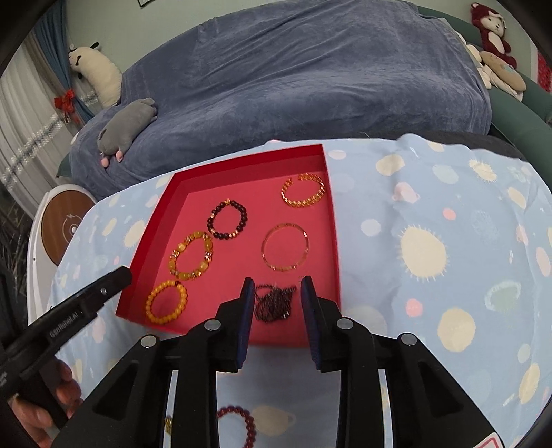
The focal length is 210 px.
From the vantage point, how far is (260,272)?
232 mm

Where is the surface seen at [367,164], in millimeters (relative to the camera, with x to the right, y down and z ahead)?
(138, -103, 294)

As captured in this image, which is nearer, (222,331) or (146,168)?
(222,331)

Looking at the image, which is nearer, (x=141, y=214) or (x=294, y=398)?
(x=294, y=398)

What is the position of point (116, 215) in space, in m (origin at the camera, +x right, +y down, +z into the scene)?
(-0.391, -0.039, 0.412)

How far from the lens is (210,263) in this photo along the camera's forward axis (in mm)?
256

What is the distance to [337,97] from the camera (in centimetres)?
64.5

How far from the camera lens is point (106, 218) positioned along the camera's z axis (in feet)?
1.39

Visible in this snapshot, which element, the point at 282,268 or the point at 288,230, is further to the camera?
the point at 288,230

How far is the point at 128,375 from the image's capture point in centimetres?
4.5

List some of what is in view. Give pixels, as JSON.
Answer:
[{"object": "dark red bead bracelet", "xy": [238, 426]}, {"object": "dark garnet strand", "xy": [274, 303]}]

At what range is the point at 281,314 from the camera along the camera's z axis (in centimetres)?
19.7

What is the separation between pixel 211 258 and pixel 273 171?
0.15 meters

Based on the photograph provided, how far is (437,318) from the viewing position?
5.90 inches

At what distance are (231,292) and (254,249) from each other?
0.189ft

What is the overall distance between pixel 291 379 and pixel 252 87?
104.3cm

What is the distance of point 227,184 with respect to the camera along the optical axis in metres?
0.34

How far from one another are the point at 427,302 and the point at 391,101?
0.77 meters
